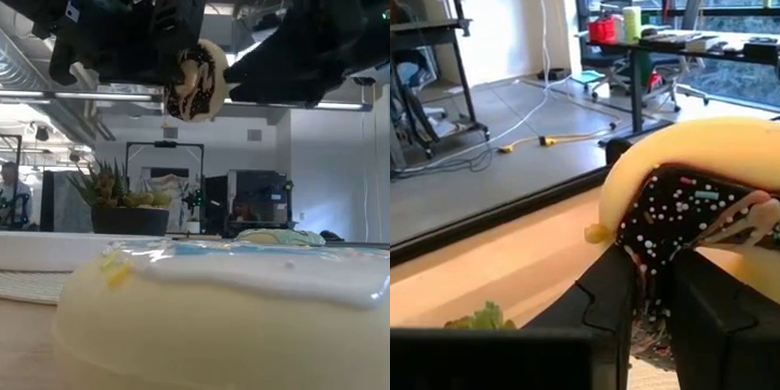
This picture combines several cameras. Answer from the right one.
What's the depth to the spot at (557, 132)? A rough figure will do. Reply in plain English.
About 13 ft.
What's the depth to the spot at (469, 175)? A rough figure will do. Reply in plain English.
About 11 ft.
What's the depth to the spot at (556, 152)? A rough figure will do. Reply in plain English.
About 12 ft.
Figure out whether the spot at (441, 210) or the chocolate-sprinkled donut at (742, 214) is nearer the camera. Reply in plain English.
The chocolate-sprinkled donut at (742, 214) is the nearer one.
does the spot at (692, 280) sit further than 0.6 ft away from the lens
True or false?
false
